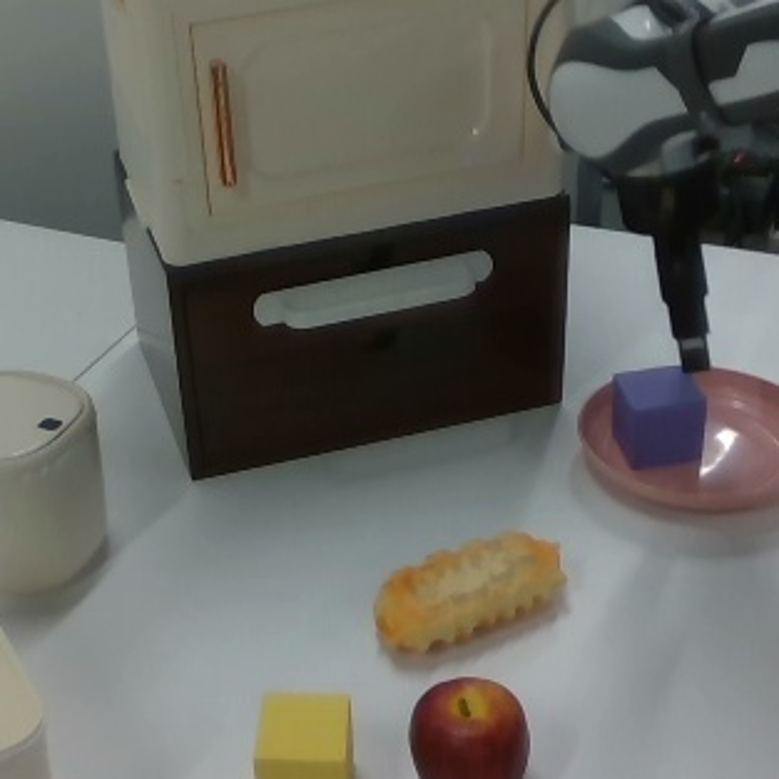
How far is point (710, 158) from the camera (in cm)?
113.3
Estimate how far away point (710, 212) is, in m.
1.14
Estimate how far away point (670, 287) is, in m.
1.13
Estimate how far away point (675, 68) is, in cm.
90.6
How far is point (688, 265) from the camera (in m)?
1.12
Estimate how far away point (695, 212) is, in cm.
113.2
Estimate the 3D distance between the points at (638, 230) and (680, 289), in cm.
5.9
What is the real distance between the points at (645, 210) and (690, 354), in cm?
12.0
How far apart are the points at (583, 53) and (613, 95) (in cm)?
3.7
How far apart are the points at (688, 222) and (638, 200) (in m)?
0.04
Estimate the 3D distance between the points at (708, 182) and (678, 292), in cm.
8.4
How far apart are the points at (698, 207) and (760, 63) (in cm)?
28.6
